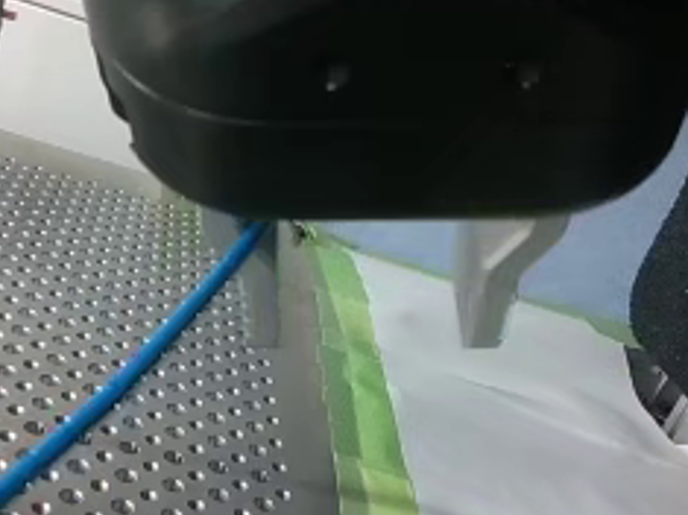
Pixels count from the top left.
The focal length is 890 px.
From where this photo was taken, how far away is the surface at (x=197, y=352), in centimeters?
Approximately 48.2 centimeters.
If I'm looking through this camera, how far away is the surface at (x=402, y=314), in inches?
Somewhere near 25.6 inches.
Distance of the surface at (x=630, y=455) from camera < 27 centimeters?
nope
